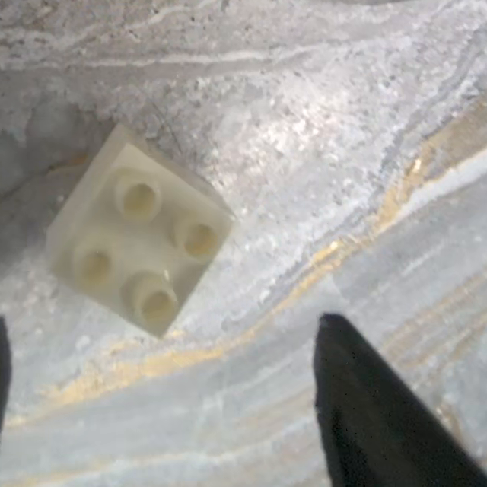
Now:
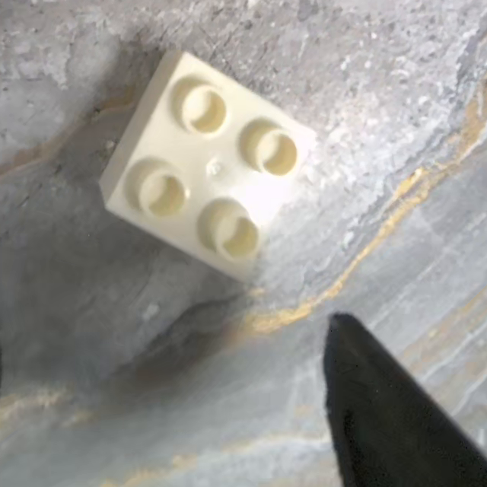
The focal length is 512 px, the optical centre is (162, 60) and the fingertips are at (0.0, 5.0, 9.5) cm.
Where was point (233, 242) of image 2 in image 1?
[150, 307]
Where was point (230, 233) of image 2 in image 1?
[149, 300]
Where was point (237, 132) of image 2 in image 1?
[164, 218]
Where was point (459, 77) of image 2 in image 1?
[383, 164]
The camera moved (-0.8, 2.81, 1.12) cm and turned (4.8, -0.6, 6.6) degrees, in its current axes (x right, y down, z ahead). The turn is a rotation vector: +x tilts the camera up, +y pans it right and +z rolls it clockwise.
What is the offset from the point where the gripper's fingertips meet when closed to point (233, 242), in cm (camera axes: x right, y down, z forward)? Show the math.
Same point in image 1: (150, 307)
Lens distortion: small
With the camera's turn undone = (150, 307) rotated by (-4.8, 0.6, -6.6) degrees = (187, 362)
Disparity in y = 362 - 242 = 120 px
Pixels from centre = 362 - 60 = 302 px
Depth = (focal length * move down - pixels from centre * move ahead) / disparity = (512 * 2.81 - 302 * 1.12) / 120 = (1438.72 - 338.24) / 120 = 1100.48 / 120 = 9.2 cm
Right of the camera ≈ 1.3 cm
Down from the camera ≈ 3.1 cm
Offset = (right, down, depth) - fingertips = (1.3, 3.1, 9.2) - (0.0, 5.0, 9.5) = (1.3, -1.9, -0.3) cm
Would closing now pinch that exact spot? no
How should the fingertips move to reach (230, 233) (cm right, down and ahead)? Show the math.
Same point in image 1: (149, 300)
Lens distortion: small
With the camera's turn undone = (149, 300) rotated by (-4.8, 0.6, -6.6) degrees = (185, 354)
Disparity in y = 354 - 233 = 121 px
Pixels from centre = 354 - 60 = 294 px
Depth = (focal length * move down - pixels from centre * move ahead) / disparity = (512 * 2.81 - 294 * 1.12) / 121 = (1438.72 - 329.28) / 121 = 1109.44 / 121 = 9.2 cm
Right of the camera ≈ 1.2 cm
Down from the camera ≈ 2.9 cm
Offset = (right, down, depth) - fingertips = (1.2, 2.9, 9.2) - (0.0, 5.0, 9.5) = (1.2, -2.1, -0.3) cm
Would closing now pinch that exact spot? no
